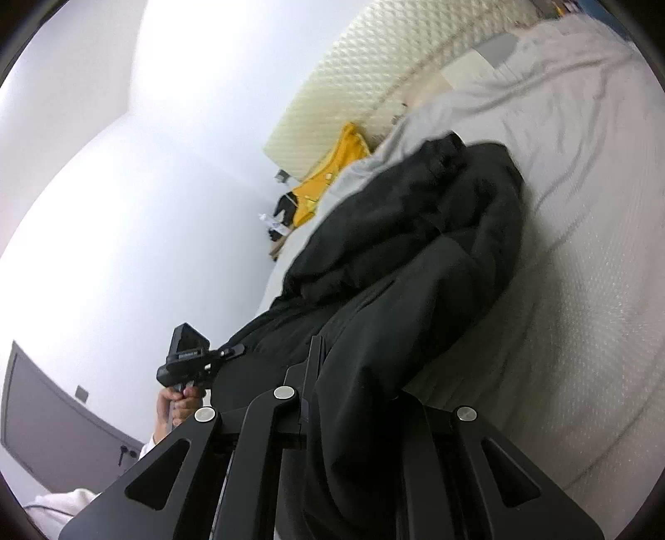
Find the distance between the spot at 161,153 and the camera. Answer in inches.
59.3 inches.
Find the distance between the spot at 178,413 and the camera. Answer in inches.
12.8 inches.
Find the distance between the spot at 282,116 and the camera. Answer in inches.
48.5 inches.
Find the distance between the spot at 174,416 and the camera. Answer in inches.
12.6 inches.
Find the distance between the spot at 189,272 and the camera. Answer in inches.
58.2 inches.
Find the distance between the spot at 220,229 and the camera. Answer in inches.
65.9 inches.
